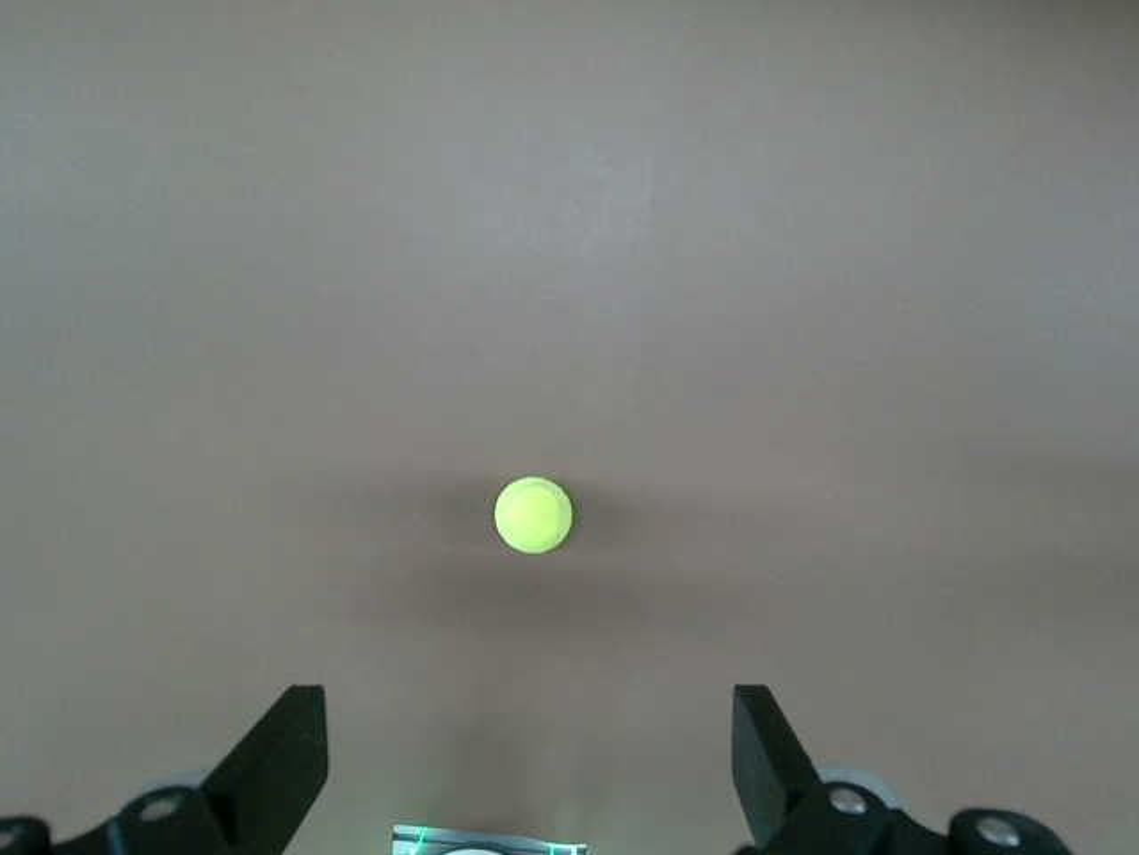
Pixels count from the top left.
<question>Would a 0.2 m slot accommodate the tennis ball widthwise?</question>
<answer>Yes.</answer>
<question>What's the depth of the tennis ball in this frame?</question>
<answer>About 0.571 m.</answer>
